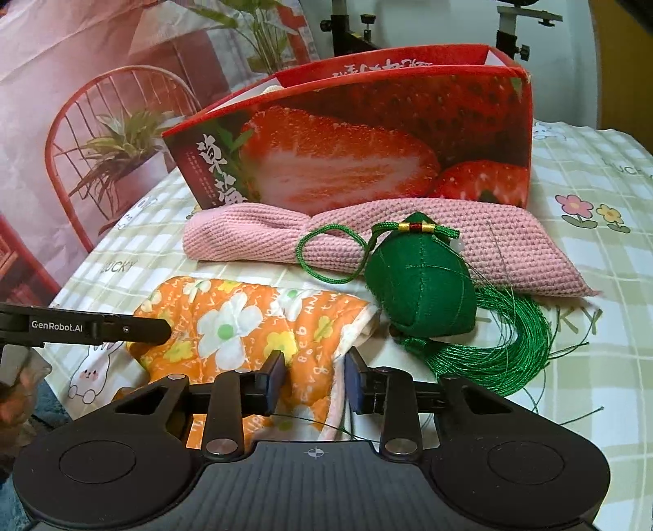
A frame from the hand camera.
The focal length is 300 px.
- Find the distance between the spot at pixel (92, 432) and the camera.
- 5.0 centimetres
- How far off is the spot at pixel (162, 473) from whoever took this picture?
- 4.4 centimetres
- Can you tell me whether the spot at pixel (435, 251) or the spot at pixel (427, 144) is closer to the camera?
- the spot at pixel (435, 251)
- Report the depth value at the spot at pixel (272, 93).
- 17.5 centimetres
- As seen in the photo, which lies farther from the camera: the spot at pixel (484, 476) or the spot at pixel (220, 271)?
- the spot at pixel (220, 271)
- Length of the straight line joining the spot at pixel (484, 476) and the spot at pixel (272, 93)?
- 21.9 centimetres
